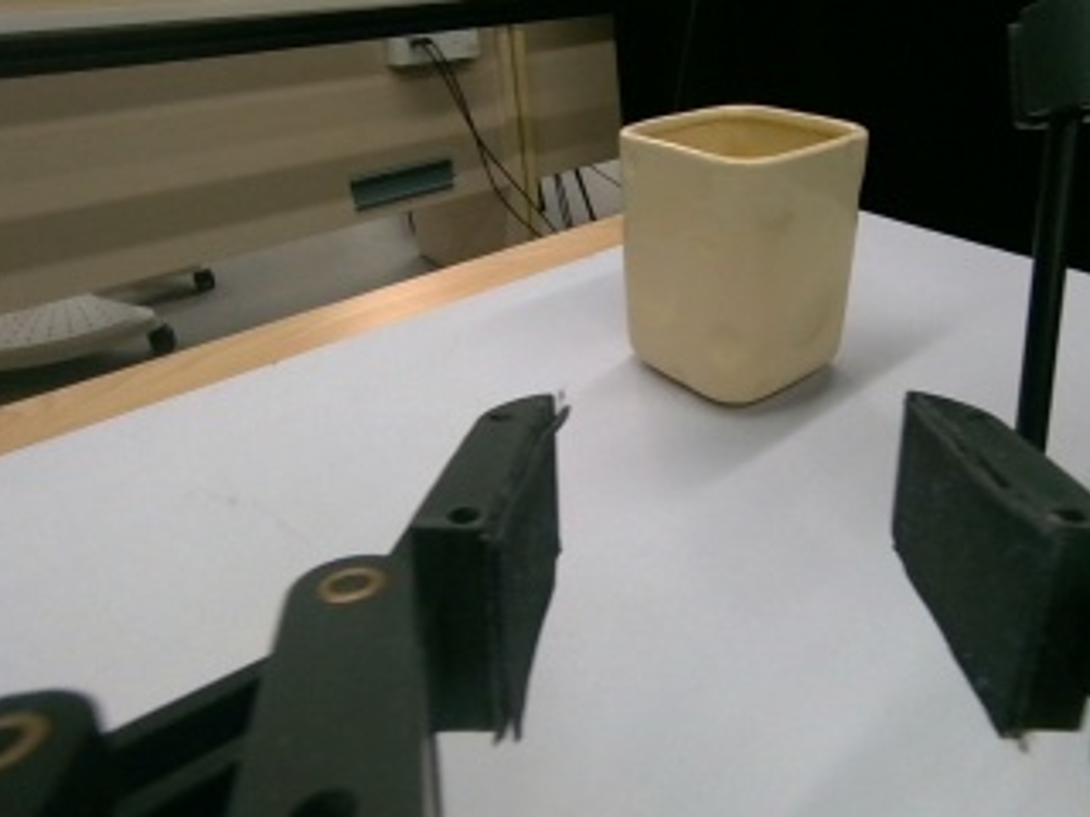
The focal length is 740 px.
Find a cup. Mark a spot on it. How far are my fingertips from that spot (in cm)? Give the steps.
Where the fingertips would meet: at (718, 451), depth ≈ 11.2 cm
Cup: at (737, 171), depth ≈ 26.2 cm
Ahead = object depth - fingertip depth = 26.2 - 11.2 = 15.0 cm
Right of the fingertips ≈ 2.1 cm
Down from the fingertips ≈ -9.0 cm
Distance = √(ahead² + right² + down²) = √(15.0² + 2.1² + (-9.0)²) = 17.6 cm
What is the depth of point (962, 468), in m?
0.084
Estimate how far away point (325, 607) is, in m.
0.065
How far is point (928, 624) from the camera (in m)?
0.224
